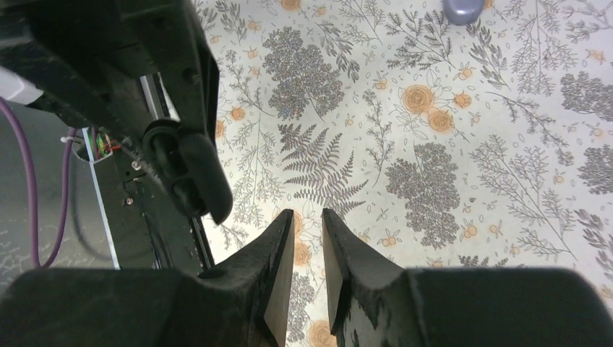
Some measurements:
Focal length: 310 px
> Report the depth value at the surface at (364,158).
~16 inches
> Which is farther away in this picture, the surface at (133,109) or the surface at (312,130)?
The surface at (312,130)
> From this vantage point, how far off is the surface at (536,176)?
~15 inches
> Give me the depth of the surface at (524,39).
~16 inches
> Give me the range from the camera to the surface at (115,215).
~18 inches
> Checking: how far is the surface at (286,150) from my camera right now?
~17 inches
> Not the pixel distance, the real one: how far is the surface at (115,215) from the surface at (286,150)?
~11 inches
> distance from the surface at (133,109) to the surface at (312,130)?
~11 inches
